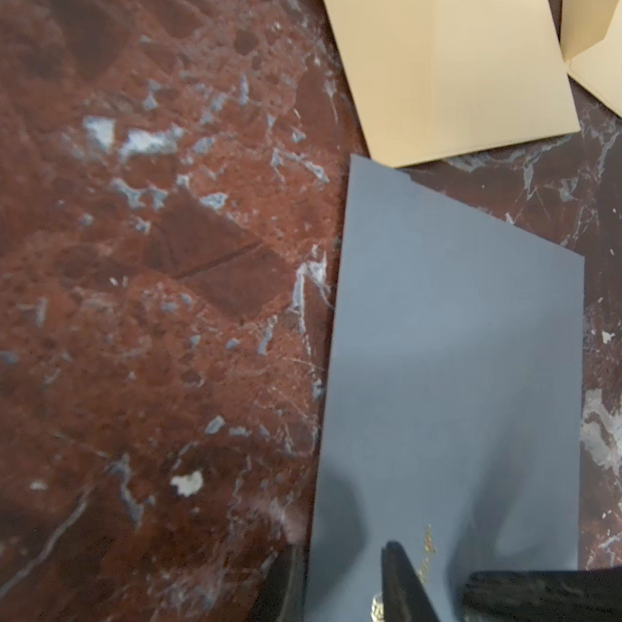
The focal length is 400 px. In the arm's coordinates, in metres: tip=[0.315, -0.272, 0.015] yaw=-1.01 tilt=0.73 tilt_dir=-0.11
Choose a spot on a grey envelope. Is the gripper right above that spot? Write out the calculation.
Grey envelope: pixel (454, 392)
Where the gripper would land: (326, 550)
Error right in the picture ≈ 0.044 m
Error up in the picture ≈ 0.037 m
Picture right, in the arm's axes = (cos(yaw), sin(yaw)) = (cos(-1.01), sin(-1.01)) = (0.532, -0.847)
Picture up, in the arm's axes = (-sin(yaw), cos(yaw)) = (0.847, 0.532)
Move = error right * picture right + error up * picture up = 0.044 * (0.532, -0.847) + 0.037 * (0.847, 0.532) = (0.055, -0.018) m
Goal = tip + move = (0.315, -0.272) + (0.055, -0.018) = (0.370, -0.290) m
Length of the move = sqrt(0.055^2 + (-0.018)^2) = 0.058 m
Lined up (within 0.02 m)? 0.058 >= 0.02, so no
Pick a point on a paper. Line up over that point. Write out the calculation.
Paper: pixel (450, 53)
Where the gripper would land: (326, 550)
Error right in the picture ≈ 0.045 m
Error up in the picture ≈ 0.143 m
Picture right, in the arm's axes = (cos(yaw), sin(yaw)) = (cos(-1.01), sin(-1.01)) = (0.532, -0.847)
Picture up, in the arm's axes = (-sin(yaw), cos(yaw)) = (0.847, 0.532)
Move = error right * picture right + error up * picture up = 0.045 * (0.532, -0.847) + 0.143 * (0.847, 0.532) = (0.145, 0.038) m
Goal = tip + move = (0.315, -0.272) + (0.145, 0.038) = (0.460, -0.234) m
Length of the move = sqrt(0.145^2 + 0.038^2) = 0.150 m
Already lined up (within 0.02 m)? 0.150 >= 0.02, so no
